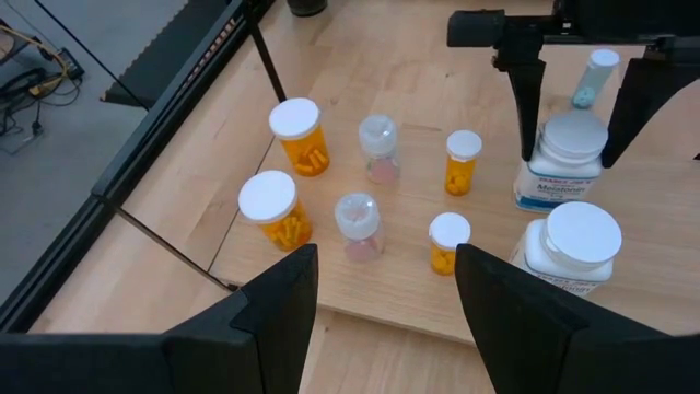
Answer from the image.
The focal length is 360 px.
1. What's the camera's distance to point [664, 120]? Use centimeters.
38.3 cm
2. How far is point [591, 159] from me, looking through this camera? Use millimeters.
237 mm
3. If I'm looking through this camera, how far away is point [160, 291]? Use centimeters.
36.6 cm
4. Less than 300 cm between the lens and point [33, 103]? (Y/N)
Y
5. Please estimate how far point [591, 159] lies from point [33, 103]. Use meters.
2.754 m
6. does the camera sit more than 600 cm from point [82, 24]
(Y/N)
N
